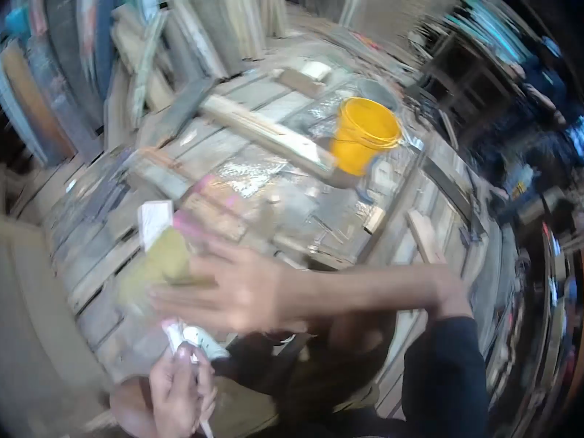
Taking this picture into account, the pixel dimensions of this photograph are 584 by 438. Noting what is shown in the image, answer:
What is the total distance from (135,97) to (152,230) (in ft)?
3.049

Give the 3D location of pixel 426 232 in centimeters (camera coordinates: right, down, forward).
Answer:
(55.5, 5.7, 80.6)

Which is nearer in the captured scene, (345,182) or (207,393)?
(207,393)

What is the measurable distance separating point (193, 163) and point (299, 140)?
0.451 metres

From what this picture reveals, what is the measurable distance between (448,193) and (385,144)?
49.3 centimetres

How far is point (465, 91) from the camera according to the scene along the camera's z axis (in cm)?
126.5

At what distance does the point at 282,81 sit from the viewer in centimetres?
110.7

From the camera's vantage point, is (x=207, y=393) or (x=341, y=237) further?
(x=341, y=237)

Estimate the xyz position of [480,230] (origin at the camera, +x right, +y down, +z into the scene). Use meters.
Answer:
(1.144, 0.071, 0.997)

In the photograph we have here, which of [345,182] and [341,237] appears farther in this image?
[345,182]

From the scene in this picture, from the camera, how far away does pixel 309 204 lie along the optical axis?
859 millimetres

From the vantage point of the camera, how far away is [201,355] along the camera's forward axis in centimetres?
18.4

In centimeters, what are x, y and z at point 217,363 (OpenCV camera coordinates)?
(-19.7, 40.0, 49.8)

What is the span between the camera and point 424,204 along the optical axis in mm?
879

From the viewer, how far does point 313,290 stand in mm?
212

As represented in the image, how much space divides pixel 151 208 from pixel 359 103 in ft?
2.785

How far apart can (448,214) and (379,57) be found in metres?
1.530

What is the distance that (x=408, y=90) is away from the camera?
1365mm

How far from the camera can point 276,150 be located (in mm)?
913

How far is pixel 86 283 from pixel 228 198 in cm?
66.8

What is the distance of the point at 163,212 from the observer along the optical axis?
202 mm
